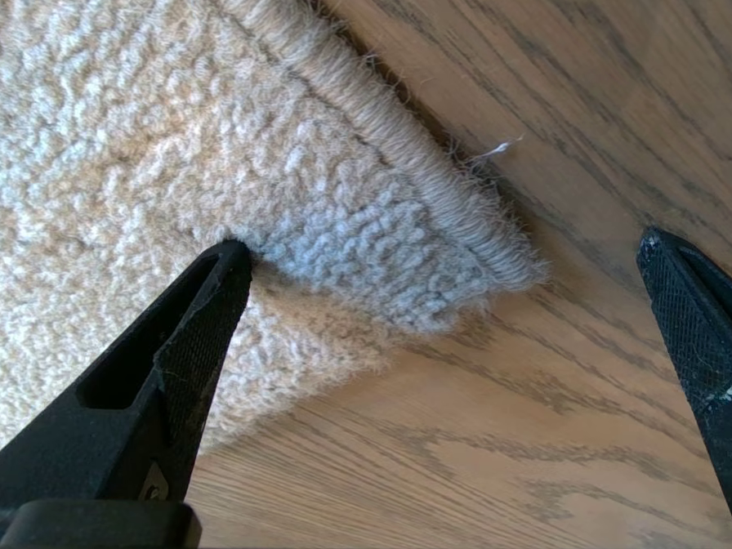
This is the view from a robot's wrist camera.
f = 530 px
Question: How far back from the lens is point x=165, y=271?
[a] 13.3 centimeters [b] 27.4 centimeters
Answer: [a] 13.3 centimeters

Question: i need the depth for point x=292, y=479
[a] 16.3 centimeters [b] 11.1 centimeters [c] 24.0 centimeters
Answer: [c] 24.0 centimeters

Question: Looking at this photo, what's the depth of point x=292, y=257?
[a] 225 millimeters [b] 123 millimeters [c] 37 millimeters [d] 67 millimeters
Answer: [b] 123 millimeters

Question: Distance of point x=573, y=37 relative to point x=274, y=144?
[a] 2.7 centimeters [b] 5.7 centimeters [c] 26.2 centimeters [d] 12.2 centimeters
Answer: [b] 5.7 centimeters

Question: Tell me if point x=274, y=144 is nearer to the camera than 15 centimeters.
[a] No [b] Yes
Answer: [b] Yes

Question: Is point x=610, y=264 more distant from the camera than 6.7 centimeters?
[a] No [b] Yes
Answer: [b] Yes

